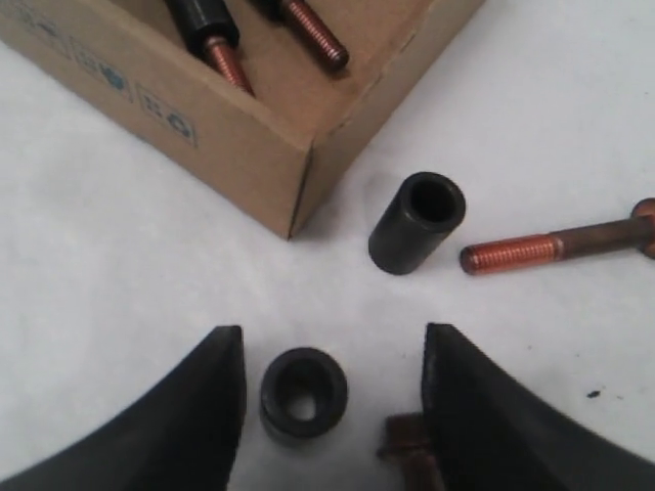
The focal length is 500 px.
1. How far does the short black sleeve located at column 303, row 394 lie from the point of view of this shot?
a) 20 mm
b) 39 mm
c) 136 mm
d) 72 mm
c)
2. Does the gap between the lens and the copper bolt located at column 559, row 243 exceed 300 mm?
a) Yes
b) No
b)
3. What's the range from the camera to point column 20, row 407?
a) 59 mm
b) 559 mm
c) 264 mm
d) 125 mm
d)
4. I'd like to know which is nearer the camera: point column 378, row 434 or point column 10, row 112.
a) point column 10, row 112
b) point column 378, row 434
b)
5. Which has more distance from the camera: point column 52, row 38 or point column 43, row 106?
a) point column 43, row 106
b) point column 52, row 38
a)
